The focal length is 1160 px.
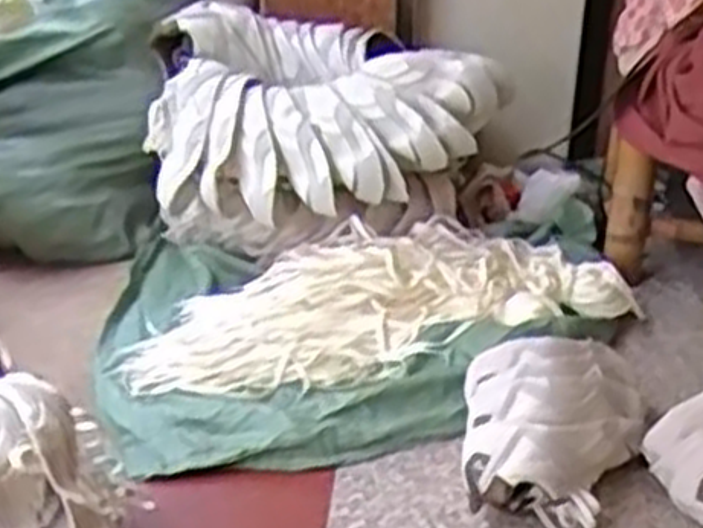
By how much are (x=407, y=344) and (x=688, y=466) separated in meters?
0.420

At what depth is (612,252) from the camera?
160.6 cm

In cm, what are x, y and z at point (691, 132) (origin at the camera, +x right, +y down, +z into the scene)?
(38.1, -14.8, 127.3)

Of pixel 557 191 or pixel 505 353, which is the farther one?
pixel 557 191

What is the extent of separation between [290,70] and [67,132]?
1.441ft

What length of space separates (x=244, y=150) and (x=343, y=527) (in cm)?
53.9

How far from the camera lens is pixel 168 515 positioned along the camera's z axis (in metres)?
1.275

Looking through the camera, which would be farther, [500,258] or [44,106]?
[44,106]

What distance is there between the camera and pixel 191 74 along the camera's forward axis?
1564 mm

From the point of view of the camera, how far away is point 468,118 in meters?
1.537

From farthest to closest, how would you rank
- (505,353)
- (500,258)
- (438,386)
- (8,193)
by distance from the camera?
(8,193) → (500,258) → (438,386) → (505,353)

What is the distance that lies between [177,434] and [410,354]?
30.3cm

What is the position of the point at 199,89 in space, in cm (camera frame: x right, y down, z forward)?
(-19.5, -22.5, 152.7)

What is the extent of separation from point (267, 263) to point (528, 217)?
387 millimetres

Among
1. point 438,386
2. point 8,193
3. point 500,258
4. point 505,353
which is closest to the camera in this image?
point 505,353

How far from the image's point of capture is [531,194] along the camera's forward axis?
5.599ft

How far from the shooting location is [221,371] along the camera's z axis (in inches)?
58.20

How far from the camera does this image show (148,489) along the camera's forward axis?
4.272 ft

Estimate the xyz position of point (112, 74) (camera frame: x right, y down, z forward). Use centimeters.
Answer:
(-36.6, -29.2, 183.9)

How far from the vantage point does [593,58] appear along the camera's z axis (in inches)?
70.67

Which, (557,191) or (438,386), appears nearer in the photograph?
(438,386)

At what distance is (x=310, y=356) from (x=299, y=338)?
0.031m

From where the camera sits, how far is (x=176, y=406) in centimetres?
142.5
